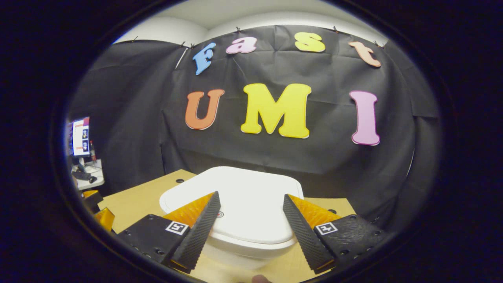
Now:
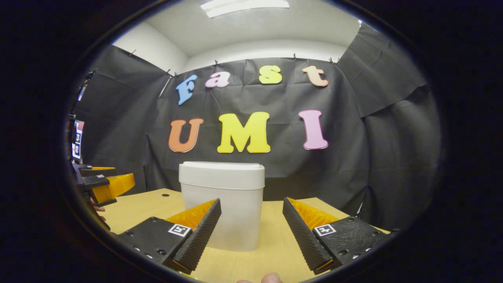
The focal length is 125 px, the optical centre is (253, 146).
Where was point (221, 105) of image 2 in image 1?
[246, 74]
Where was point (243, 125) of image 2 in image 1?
[275, 100]
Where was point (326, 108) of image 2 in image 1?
[382, 94]
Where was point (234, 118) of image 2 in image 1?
[264, 90]
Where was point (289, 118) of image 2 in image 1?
[337, 97]
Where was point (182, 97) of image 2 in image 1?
[199, 67]
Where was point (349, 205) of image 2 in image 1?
[372, 213]
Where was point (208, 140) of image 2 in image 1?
[231, 116]
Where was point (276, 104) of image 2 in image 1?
[319, 76]
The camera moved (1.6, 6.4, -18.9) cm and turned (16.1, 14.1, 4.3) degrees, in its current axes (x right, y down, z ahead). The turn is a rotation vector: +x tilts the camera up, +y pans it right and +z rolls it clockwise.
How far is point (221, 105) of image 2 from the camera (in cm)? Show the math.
Match in image 1: (246, 74)
Lens distortion: too large to triangulate
Depth by eye ≈ 86.9 cm
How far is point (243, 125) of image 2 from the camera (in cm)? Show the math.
Match in image 1: (275, 100)
Lens distortion: too large to triangulate
Depth by eye ≈ 81.5 cm
